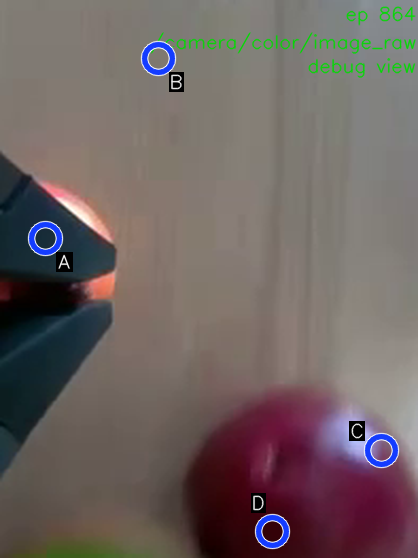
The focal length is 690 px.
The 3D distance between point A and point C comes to 0.09m.
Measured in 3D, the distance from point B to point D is 0.10m.
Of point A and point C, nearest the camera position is point A.
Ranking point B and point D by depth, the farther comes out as point B.
